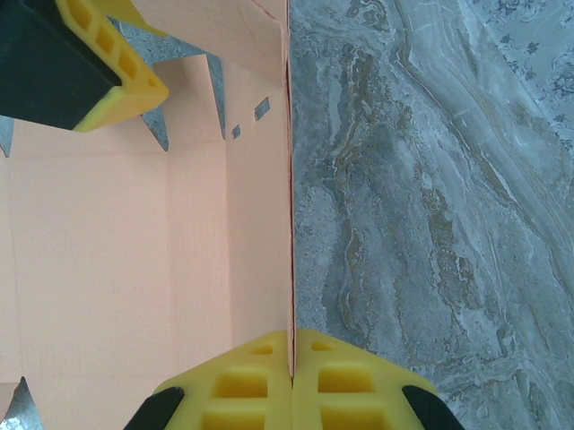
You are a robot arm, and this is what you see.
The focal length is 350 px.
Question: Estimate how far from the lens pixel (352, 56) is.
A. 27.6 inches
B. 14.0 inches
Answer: B

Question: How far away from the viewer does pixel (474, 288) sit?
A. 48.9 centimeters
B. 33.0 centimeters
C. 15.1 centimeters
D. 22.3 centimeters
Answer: B

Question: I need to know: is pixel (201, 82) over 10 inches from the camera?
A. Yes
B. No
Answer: B

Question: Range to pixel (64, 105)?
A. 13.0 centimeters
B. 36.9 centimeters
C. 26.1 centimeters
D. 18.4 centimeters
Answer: A

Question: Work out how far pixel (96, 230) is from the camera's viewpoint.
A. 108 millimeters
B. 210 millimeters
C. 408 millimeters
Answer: B

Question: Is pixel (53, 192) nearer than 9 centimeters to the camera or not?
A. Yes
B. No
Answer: B

